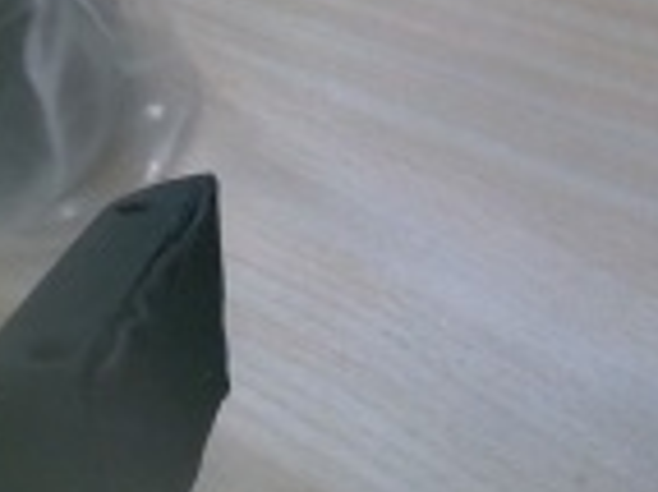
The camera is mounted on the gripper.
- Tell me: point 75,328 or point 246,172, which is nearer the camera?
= point 75,328
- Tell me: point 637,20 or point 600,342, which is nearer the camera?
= point 600,342
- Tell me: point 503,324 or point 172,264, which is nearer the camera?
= point 172,264
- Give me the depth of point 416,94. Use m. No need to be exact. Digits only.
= 0.16
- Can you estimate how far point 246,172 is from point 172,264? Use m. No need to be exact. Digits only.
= 0.08
